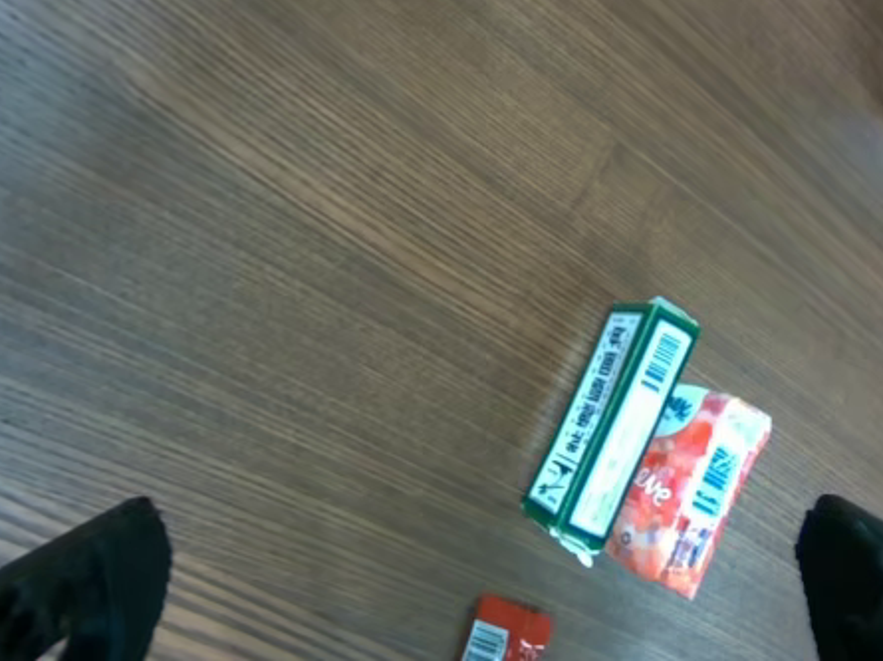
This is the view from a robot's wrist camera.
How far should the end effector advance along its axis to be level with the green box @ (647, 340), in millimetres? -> 143 millimetres
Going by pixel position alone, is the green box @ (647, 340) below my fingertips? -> no
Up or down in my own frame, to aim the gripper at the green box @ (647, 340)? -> down
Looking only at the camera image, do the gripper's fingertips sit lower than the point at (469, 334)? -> yes
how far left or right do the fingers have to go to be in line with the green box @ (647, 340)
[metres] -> right 0.06 metres
